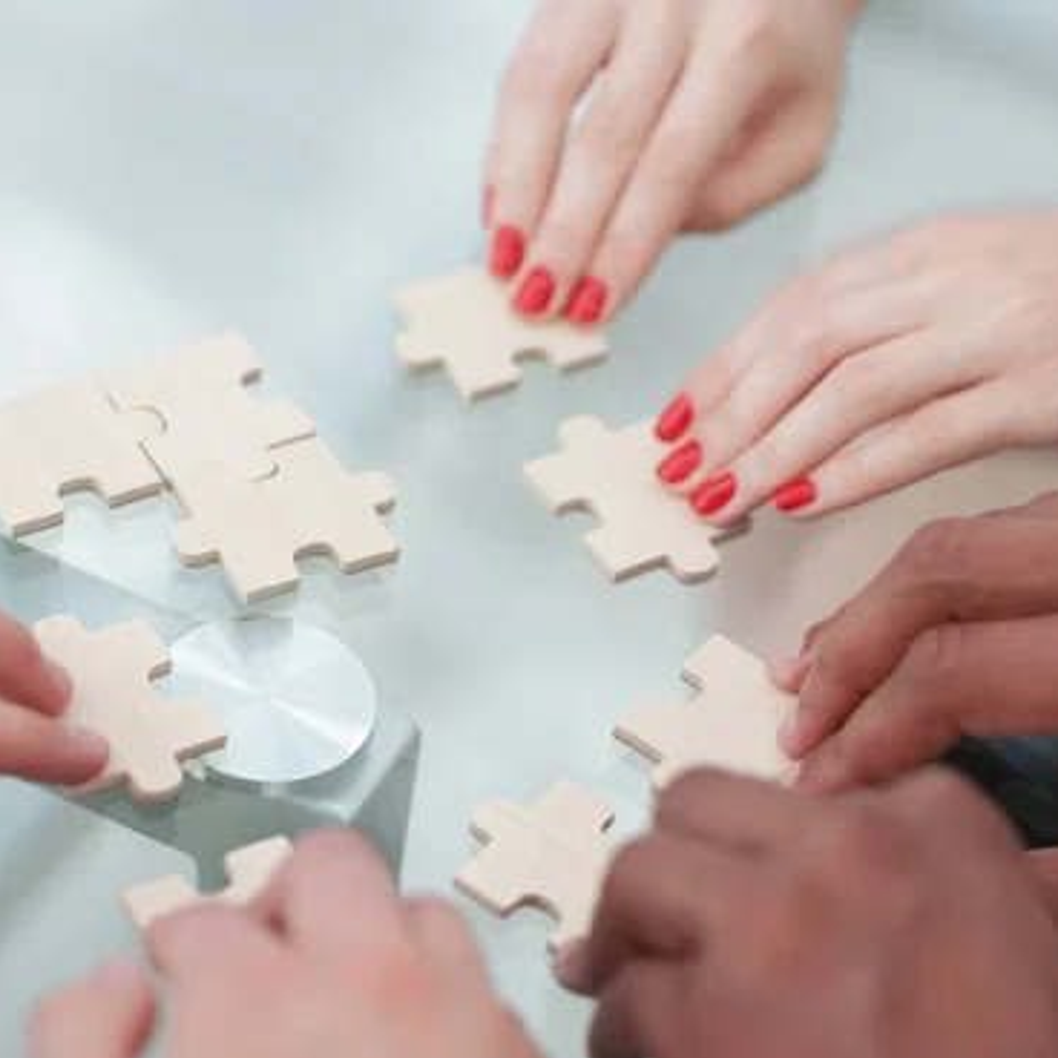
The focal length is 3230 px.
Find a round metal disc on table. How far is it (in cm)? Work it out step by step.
Location: (277, 697)
Opposite edges: (173, 645), (366, 740)
Apparent span = sqrt((366 - 173)^2 + (740 - 645)^2) = 215 px
Real span ≈ 4.8 cm
Depth = focal length * real span / apparent span = 3230 * 4.8 / 215 = 72.1 cm
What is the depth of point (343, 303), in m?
0.833
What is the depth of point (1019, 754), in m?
0.724
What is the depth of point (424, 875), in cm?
70.2
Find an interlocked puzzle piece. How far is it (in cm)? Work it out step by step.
Location: (625, 501)
Opposite edges: (562, 444), (714, 573)
Apparent span = sqrt((714 - 562)^2 + (573 - 444)^2) = 199 px
Real span ≈ 4.8 cm
Depth = focal length * real span / apparent span = 3230 * 4.8 / 199 = 77.9 cm
